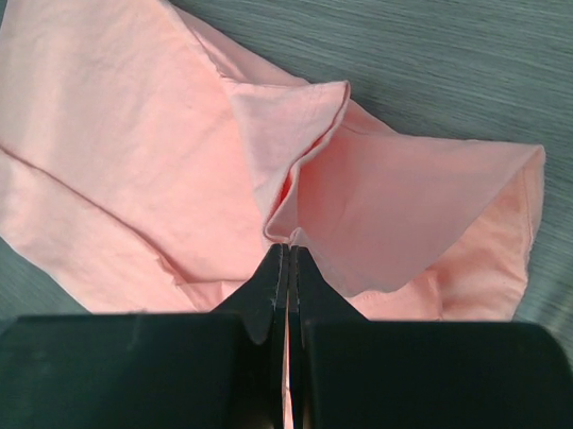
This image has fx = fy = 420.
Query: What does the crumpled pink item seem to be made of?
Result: Soft fabric
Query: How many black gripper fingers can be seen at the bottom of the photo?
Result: Two
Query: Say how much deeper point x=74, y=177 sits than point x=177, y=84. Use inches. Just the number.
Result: 2.8
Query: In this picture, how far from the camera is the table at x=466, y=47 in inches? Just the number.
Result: 10.4
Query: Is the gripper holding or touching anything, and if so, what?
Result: It seems to be pinching the pink cloth
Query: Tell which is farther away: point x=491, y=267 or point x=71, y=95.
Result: point x=71, y=95
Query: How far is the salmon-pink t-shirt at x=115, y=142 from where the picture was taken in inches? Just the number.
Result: 16.6
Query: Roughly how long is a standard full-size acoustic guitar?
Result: A full-size acoustic guitar is about one metre long.
